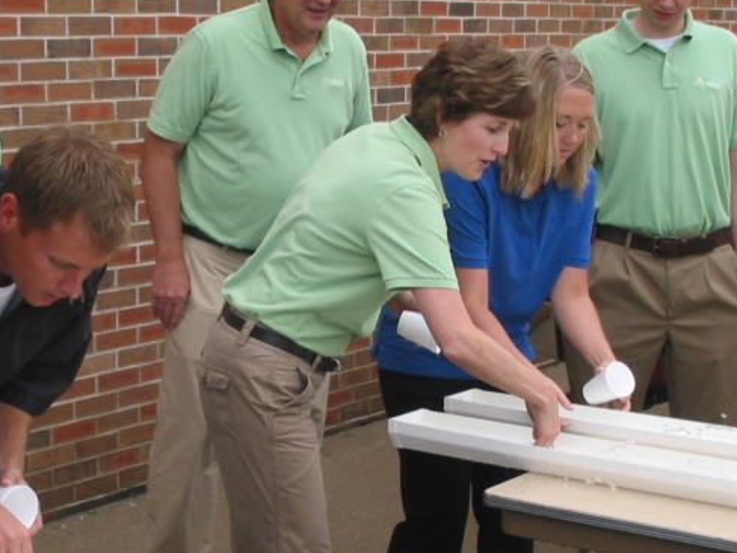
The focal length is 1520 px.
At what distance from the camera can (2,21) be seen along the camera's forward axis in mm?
4916

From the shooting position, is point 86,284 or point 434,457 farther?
point 434,457

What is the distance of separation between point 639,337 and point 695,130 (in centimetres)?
63

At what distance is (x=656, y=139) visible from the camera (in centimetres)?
447

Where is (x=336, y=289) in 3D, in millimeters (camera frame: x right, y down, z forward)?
(-72, 29, 3354)

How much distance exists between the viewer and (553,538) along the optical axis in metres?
3.08

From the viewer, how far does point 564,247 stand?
389 centimetres

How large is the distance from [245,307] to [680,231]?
161 centimetres

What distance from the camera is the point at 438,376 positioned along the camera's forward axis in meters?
3.89

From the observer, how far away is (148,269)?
5.58 metres

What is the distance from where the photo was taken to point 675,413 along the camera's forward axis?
4648 millimetres

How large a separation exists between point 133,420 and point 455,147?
2586mm

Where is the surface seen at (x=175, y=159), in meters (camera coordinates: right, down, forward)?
(-0.57, -0.35, 4.47)

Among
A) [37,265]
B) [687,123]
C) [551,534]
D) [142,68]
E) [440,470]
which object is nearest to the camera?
[37,265]

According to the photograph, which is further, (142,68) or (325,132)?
(142,68)

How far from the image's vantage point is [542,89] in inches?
149

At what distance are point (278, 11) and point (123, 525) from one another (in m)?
1.93

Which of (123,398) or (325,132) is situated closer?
(325,132)

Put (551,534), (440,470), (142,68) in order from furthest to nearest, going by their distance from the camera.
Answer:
(142,68), (440,470), (551,534)

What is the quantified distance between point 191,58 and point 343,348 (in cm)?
126

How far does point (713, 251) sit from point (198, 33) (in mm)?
1638

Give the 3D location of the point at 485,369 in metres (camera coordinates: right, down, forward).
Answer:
(0.25, 0.20, 3.29)

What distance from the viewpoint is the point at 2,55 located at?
4.92 metres
